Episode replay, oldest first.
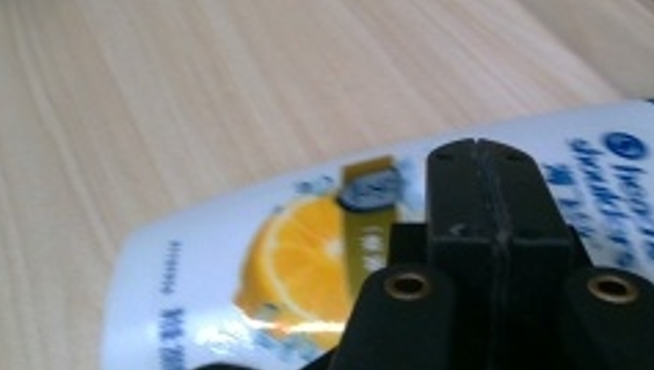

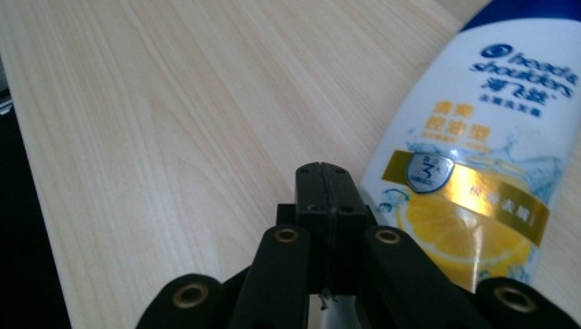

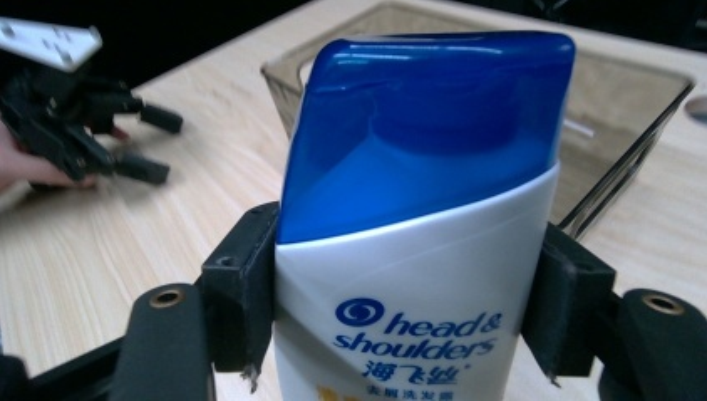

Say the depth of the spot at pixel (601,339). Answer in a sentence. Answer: Along the camera's viewing axis, the spot at pixel (601,339) is 6.8 centimetres out.
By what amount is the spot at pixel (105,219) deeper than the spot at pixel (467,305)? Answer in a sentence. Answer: How much farther the spot at pixel (105,219) is than the spot at pixel (467,305) from the camera: 26.2 centimetres.
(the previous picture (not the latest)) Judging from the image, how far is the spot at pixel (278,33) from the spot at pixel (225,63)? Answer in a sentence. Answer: The distance separating the spot at pixel (278,33) and the spot at pixel (225,63) is roughly 3.5 centimetres.
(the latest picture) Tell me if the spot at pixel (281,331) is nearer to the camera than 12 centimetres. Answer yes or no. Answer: yes
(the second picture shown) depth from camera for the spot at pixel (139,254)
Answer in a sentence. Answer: In camera coordinates, the spot at pixel (139,254) has a depth of 13.0 centimetres.
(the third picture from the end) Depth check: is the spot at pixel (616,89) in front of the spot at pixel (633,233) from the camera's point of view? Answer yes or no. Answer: no
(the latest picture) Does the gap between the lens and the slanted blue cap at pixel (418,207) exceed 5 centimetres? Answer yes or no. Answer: yes
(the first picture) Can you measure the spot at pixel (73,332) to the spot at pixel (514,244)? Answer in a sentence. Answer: The distance from the spot at pixel (73,332) to the spot at pixel (514,244) is 15.0 centimetres.
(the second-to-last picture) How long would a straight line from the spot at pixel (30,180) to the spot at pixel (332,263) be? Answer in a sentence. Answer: The distance from the spot at pixel (30,180) to the spot at pixel (332,263) is 17.0 centimetres.
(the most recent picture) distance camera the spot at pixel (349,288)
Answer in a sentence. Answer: The estimated depth of the spot at pixel (349,288) from the camera is 7.2 centimetres.
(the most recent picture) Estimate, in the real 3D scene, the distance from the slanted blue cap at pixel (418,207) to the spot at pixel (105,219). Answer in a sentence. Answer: Measured in 3D, the distance from the slanted blue cap at pixel (418,207) to the spot at pixel (105,219) is 35.9 centimetres.
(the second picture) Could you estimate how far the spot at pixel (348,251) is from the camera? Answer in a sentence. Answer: The z-distance from the camera to the spot at pixel (348,251) is 7.5 centimetres.
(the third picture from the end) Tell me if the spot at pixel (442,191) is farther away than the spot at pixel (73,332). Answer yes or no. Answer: no
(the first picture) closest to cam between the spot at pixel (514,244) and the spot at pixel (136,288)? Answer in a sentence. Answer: For the spot at pixel (514,244) versus the spot at pixel (136,288), closer to the camera is the spot at pixel (514,244).
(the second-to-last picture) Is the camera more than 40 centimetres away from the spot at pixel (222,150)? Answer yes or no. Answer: no
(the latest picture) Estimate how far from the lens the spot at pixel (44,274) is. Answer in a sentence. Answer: The spot at pixel (44,274) is at a depth of 30.0 centimetres.
